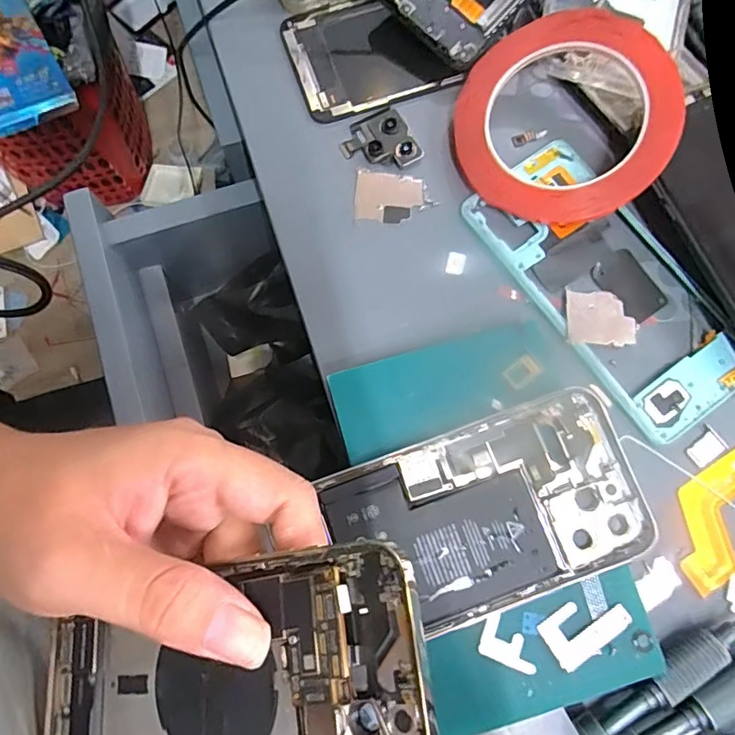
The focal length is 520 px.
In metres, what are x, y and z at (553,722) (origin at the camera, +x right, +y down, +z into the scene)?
(0.084, 0.160, 0.234)

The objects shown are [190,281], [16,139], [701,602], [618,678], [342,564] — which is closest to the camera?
[342,564]

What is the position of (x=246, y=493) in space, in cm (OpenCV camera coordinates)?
(-4.2, 4.4, 17.9)

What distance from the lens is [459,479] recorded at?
23.1 centimetres

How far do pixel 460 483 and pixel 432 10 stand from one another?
0.258m

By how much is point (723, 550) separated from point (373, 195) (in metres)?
0.250

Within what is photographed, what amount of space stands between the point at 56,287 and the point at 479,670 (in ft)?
3.494

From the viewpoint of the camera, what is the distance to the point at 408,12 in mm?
285

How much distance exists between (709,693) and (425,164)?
0.945ft

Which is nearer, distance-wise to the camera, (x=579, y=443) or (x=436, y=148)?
(x=579, y=443)

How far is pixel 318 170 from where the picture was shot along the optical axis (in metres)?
0.290

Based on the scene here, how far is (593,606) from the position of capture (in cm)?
22.7

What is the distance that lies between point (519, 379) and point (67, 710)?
235 mm

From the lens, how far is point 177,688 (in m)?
0.183

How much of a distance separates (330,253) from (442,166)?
3.11 inches

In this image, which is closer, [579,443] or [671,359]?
[579,443]

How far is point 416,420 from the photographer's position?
0.796ft

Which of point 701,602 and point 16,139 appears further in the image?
point 16,139

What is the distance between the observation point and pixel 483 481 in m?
0.231

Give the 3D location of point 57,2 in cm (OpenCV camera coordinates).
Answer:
(-45.0, -52.9, 74.3)

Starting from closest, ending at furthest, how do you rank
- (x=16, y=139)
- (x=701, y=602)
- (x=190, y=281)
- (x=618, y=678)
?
(x=618, y=678)
(x=701, y=602)
(x=190, y=281)
(x=16, y=139)

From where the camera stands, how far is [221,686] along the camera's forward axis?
175mm

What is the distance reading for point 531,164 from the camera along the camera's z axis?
28.6 cm
